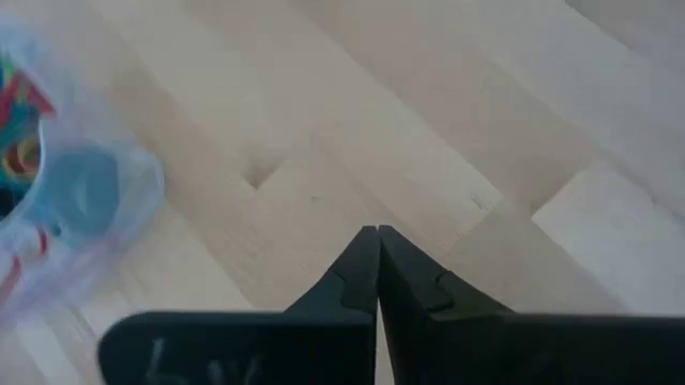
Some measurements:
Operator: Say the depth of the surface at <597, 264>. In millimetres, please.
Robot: Approx. 163 millimetres
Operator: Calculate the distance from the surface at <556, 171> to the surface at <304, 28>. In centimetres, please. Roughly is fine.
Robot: Approx. 16 centimetres
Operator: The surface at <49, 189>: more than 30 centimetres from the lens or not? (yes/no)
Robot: No
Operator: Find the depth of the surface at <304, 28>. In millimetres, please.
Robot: Approx. 208 millimetres
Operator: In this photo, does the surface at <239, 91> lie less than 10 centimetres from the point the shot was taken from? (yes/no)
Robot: No
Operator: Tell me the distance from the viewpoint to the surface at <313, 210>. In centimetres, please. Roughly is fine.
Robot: Approx. 20 centimetres
